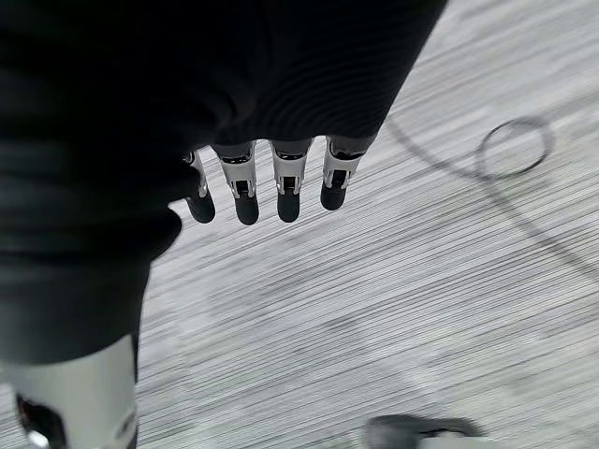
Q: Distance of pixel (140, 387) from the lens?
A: 80.2 cm.
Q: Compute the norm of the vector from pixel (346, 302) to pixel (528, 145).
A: 46.9 cm.
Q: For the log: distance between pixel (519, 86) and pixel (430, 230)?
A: 33.8 cm.
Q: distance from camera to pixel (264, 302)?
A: 70.0 cm.
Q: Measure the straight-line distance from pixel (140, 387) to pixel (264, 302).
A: 43.5 cm.
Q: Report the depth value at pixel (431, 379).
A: 55.4 cm.
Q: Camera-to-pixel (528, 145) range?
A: 57.2 cm.
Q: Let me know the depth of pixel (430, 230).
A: 59.7 cm.
